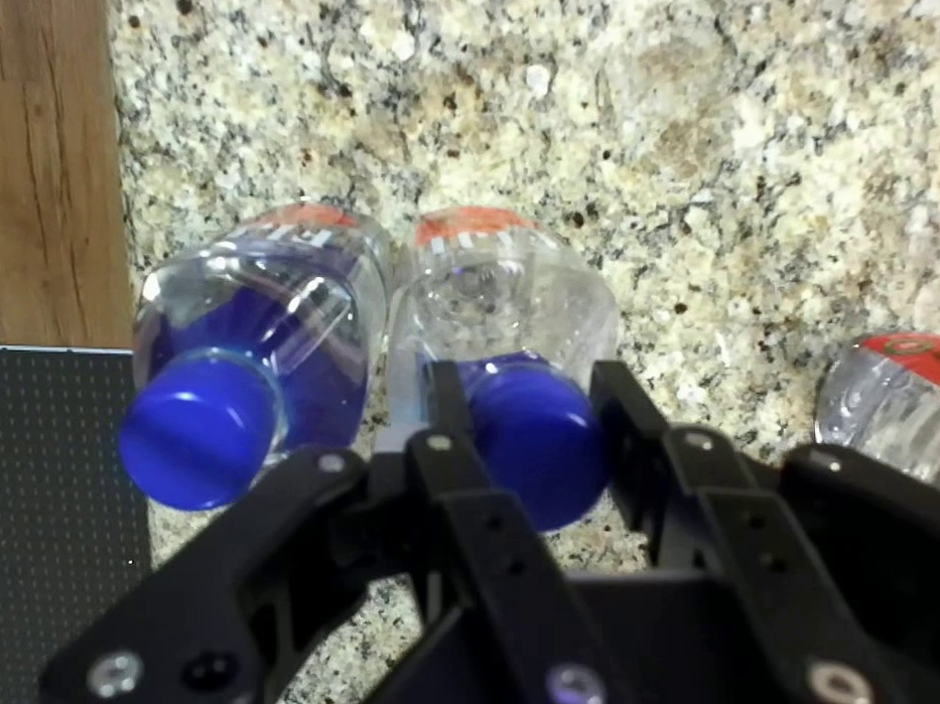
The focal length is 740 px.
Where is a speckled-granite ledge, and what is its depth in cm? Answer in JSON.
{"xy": [762, 136], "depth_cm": 29.8}
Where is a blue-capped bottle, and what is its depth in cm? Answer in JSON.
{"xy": [265, 302], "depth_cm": 18.3}
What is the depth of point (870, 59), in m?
0.29
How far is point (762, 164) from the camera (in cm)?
30.1
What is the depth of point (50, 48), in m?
1.13
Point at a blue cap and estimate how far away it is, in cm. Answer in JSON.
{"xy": [197, 428], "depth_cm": 15.0}
